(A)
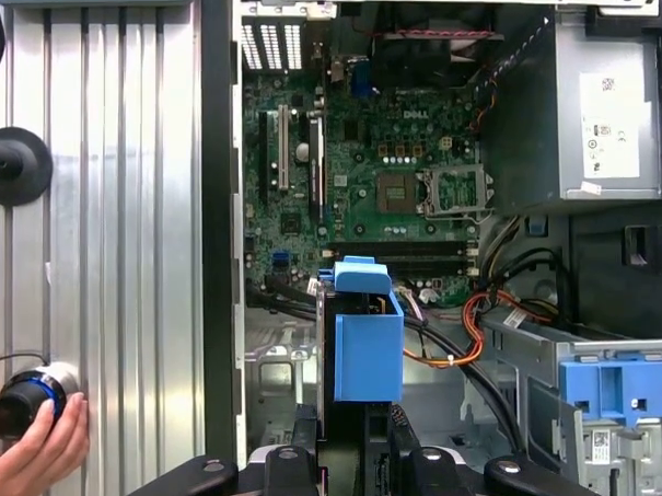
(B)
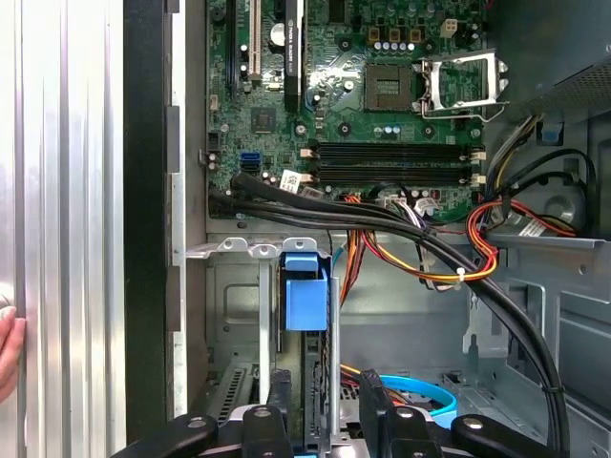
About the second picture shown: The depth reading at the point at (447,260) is 26.8 centimetres.
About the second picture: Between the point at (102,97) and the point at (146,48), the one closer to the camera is the point at (146,48).
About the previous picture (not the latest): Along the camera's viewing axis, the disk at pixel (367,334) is 12.6 centimetres out.
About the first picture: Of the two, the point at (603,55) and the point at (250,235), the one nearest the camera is the point at (603,55).
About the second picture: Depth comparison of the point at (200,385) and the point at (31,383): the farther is the point at (31,383).
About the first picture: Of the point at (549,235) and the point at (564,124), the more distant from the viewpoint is the point at (549,235).
